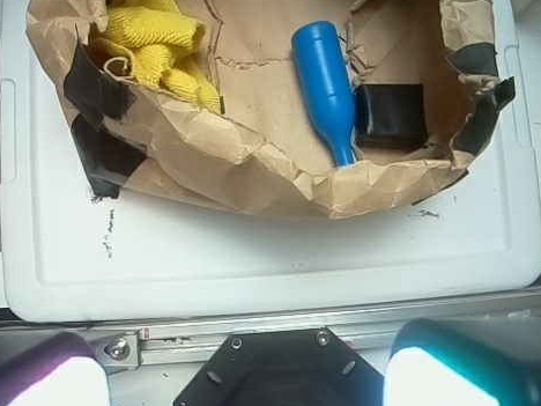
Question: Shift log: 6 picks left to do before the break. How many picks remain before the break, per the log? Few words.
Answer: 6 picks

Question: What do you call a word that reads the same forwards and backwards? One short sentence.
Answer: It's called a palindrome.

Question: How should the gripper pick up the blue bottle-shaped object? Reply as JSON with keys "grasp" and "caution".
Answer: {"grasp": "close the fingers across the wide body", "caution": "avoid snagging the paper rim when lifting"}

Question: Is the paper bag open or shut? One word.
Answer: Open

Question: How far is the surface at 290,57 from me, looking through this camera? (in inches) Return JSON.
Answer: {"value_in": 10.9}

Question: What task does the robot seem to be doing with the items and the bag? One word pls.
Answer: Packing

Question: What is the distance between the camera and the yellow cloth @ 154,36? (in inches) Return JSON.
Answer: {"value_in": 9.0}

